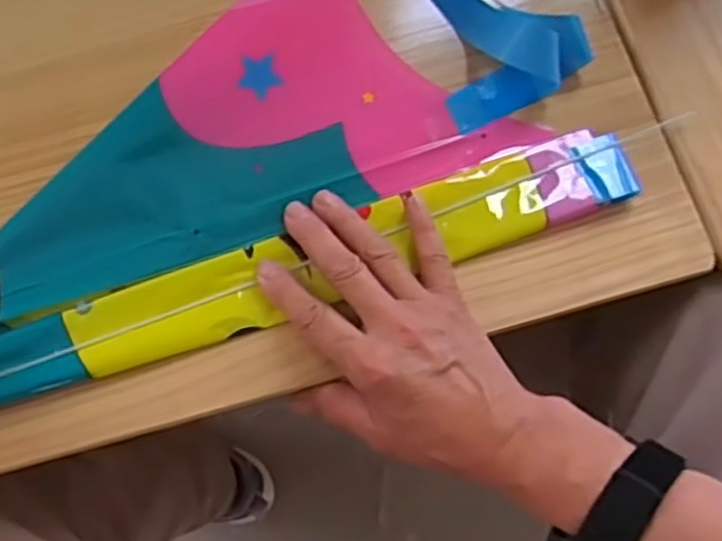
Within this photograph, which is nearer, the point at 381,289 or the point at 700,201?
the point at 381,289

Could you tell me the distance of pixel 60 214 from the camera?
0.422m

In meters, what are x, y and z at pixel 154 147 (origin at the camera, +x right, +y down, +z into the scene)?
(-0.122, -0.073, 0.431)

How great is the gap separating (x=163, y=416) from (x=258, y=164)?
0.516ft

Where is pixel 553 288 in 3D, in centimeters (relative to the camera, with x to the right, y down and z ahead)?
(10.9, 1.0, 46.7)

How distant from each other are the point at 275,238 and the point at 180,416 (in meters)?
0.117

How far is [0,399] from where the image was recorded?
396 millimetres

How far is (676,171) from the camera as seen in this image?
49.4cm

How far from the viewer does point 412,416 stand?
40.1 centimetres

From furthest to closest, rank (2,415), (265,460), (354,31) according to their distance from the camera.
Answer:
(265,460) > (354,31) > (2,415)

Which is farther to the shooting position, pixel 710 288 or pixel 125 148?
pixel 710 288

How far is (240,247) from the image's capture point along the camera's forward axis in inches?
17.42

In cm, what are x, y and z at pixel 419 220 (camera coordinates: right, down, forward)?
(3.2, -2.9, 45.1)

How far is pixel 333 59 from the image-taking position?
0.460 m

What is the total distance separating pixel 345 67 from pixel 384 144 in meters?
0.053

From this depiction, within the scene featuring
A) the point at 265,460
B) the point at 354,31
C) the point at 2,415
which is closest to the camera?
the point at 2,415

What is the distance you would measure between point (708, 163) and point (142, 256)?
0.345m

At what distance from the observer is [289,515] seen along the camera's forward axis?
91.2 cm

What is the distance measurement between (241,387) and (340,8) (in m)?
0.234

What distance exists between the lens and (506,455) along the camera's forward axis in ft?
1.276

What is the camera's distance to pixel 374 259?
0.429m

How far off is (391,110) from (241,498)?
503mm

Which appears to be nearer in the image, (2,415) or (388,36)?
(2,415)
